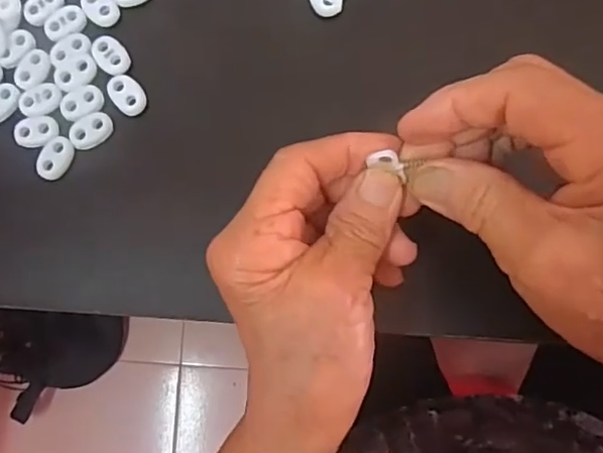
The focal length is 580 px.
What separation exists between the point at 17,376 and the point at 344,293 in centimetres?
95.0

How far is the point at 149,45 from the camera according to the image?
0.294 meters

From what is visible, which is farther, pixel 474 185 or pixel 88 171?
pixel 88 171

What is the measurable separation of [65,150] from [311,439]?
0.596 ft

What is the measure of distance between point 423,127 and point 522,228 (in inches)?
1.90

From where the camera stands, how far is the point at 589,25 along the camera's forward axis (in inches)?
11.47

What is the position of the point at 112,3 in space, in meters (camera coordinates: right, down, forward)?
(-0.098, -0.114, 0.293)

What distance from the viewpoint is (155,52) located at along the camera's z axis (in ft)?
0.963

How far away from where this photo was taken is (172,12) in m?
0.298

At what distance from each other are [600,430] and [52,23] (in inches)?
17.82

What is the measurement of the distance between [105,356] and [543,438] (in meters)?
0.833

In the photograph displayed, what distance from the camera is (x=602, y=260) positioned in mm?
183

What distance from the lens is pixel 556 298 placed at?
191 millimetres

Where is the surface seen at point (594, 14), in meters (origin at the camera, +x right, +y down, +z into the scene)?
(0.136, -0.100, 0.293)

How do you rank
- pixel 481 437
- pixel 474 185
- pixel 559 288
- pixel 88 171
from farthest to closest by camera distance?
pixel 481 437
pixel 88 171
pixel 474 185
pixel 559 288

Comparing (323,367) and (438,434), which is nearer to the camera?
(323,367)

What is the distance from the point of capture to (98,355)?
1.008 m

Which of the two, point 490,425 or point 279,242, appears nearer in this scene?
point 279,242

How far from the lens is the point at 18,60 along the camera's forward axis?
0.946 ft

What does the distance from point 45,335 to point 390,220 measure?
89.0 cm

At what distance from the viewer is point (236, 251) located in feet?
0.670

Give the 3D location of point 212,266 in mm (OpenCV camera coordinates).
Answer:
(-33, 15, 208)

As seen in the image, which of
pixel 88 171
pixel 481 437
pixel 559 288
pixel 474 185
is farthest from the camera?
pixel 481 437
